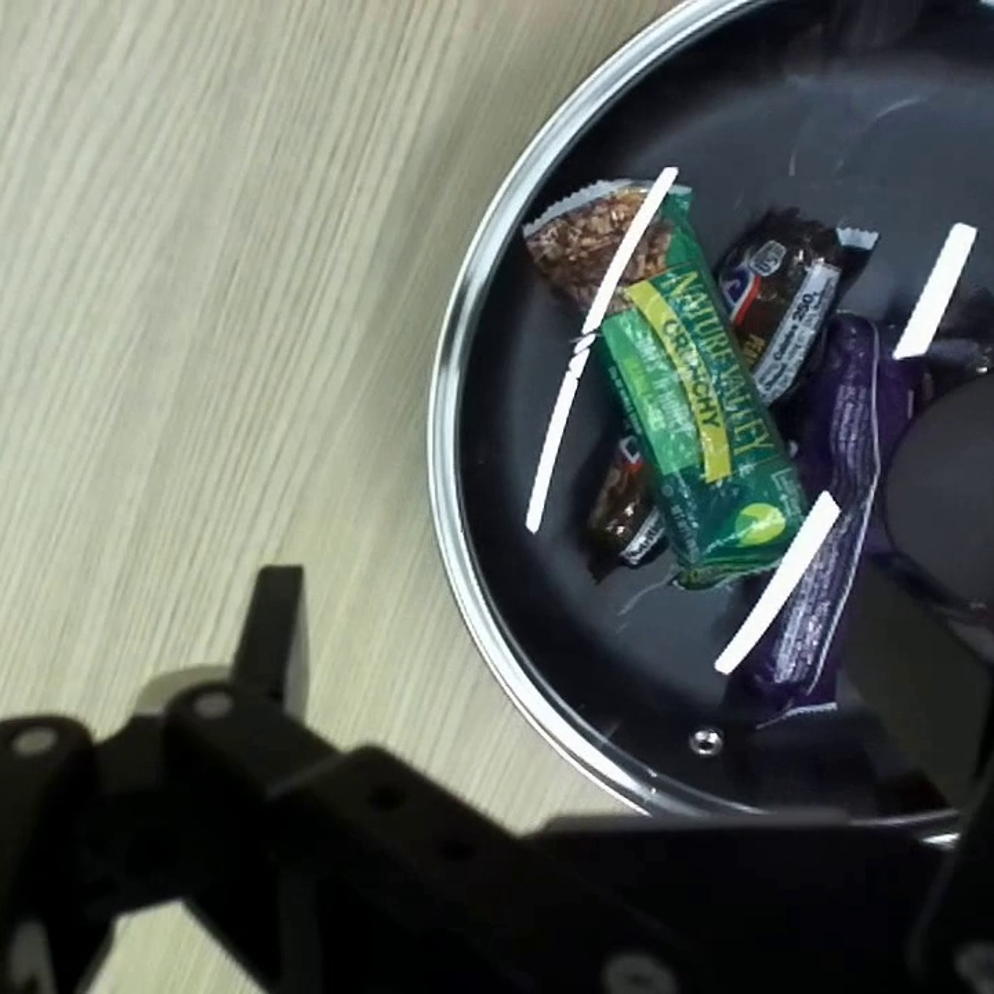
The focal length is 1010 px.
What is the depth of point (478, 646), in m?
0.302
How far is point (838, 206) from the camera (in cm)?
33.2
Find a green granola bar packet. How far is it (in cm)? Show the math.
Pixel: (726, 481)
Edge pixels: (655, 275), (751, 573)
Size in pixels = √((751 - 655)² + (573 - 275)²) = 313 px
Real size ≈ 9.8 cm
Distance from the camera = focal length · real size / size in pixels = 1010 · 9.8 / 313 = 31.6 cm
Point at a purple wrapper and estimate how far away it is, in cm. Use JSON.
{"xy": [860, 388], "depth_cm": 31.8}
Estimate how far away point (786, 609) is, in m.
0.347
